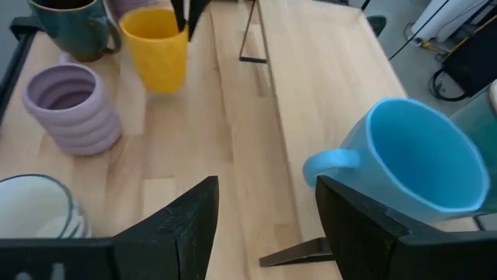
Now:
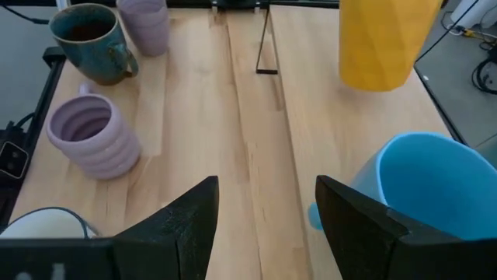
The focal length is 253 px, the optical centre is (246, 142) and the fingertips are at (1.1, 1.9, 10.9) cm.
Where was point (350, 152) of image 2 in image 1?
[334, 129]
